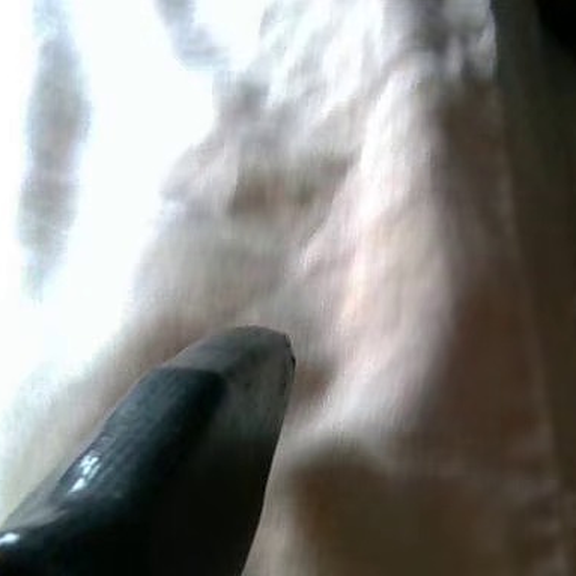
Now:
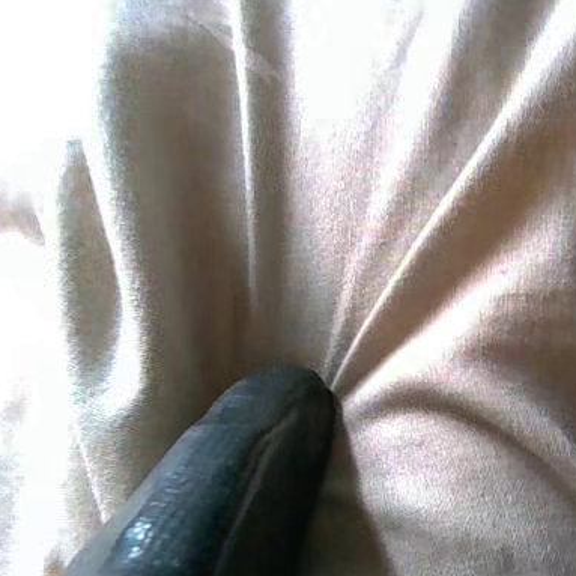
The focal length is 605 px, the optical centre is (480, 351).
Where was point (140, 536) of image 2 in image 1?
on the gripper
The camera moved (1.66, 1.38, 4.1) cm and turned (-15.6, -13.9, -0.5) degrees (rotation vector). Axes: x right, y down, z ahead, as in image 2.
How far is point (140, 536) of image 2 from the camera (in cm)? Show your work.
Same point in image 1: it moves with the camera, so can't triangulate
Depth by eye ≈ 5.7 cm
